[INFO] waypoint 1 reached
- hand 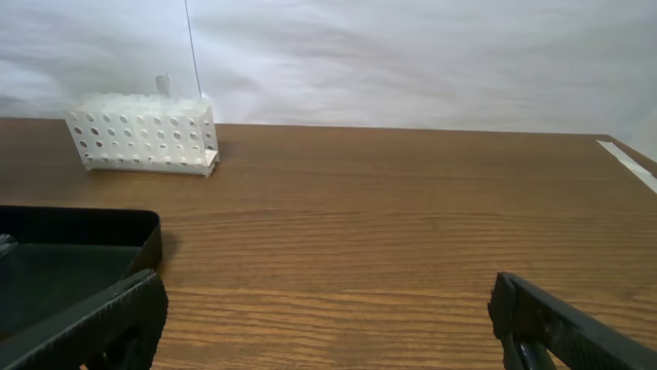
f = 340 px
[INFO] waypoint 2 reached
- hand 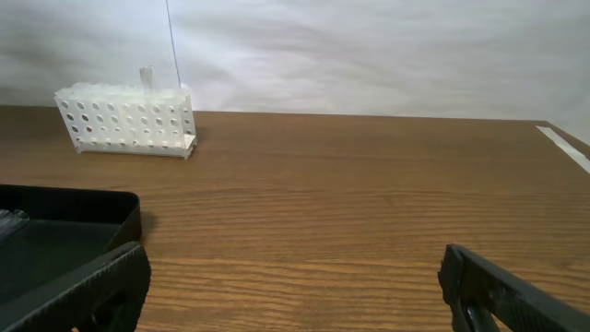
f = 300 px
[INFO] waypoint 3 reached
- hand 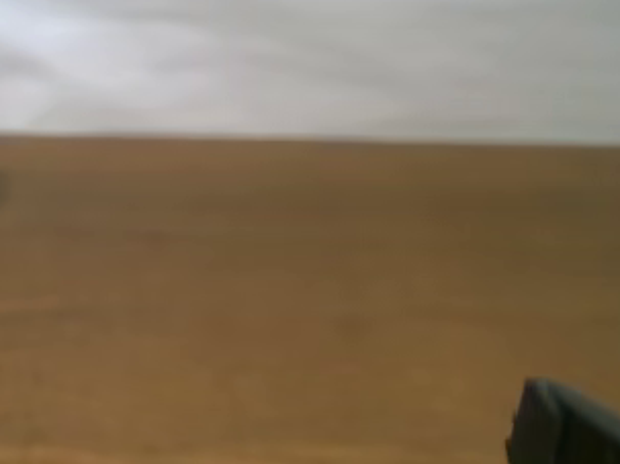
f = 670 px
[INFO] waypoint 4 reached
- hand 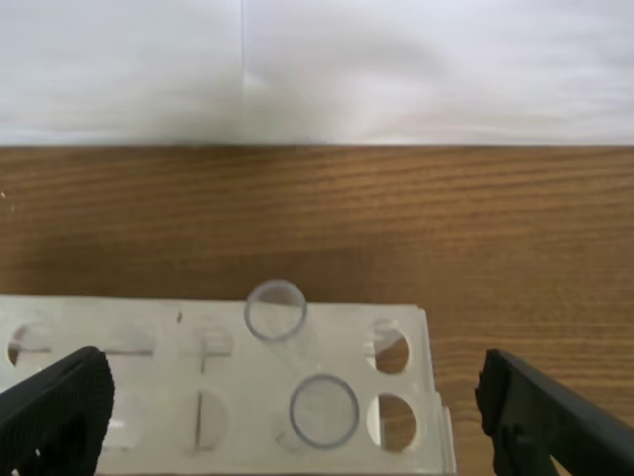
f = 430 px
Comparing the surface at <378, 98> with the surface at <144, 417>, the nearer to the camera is the surface at <144, 417>.
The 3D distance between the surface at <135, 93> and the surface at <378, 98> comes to 144 millimetres.
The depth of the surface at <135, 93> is 245 millimetres.
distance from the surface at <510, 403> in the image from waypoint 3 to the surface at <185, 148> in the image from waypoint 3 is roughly 379 millimetres
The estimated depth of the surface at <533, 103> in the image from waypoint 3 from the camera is 738 millimetres.
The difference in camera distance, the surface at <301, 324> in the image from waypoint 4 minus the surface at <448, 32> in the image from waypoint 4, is -76 millimetres.
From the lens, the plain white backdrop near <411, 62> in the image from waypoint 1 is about 566 millimetres away.
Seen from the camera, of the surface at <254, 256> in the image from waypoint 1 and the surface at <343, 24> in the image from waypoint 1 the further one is the surface at <343, 24> in the image from waypoint 1.
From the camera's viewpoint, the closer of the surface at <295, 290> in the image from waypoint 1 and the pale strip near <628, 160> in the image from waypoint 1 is the surface at <295, 290> in the image from waypoint 1.
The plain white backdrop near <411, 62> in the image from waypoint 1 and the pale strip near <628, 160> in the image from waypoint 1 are 395 millimetres apart.
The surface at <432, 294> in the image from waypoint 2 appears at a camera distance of 283 millimetres.
